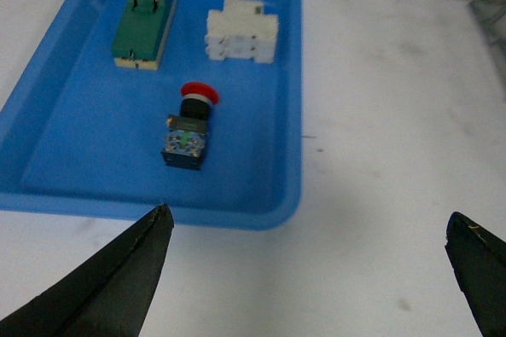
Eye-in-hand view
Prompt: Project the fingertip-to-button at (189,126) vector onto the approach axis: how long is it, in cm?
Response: 18.7

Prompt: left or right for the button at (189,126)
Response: left

